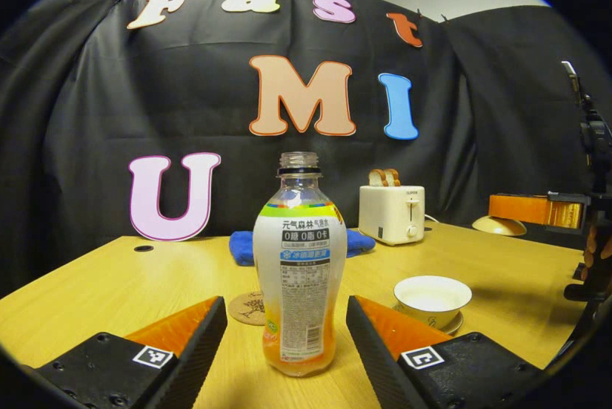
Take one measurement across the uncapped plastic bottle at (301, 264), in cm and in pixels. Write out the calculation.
Physical size ~ 5.7 cm
Opposite edges: (255, 264), (344, 264)
Size in the image = 344 - 255 = 89 px
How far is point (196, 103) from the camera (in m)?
0.63
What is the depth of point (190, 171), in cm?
64.8
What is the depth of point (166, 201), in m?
0.64
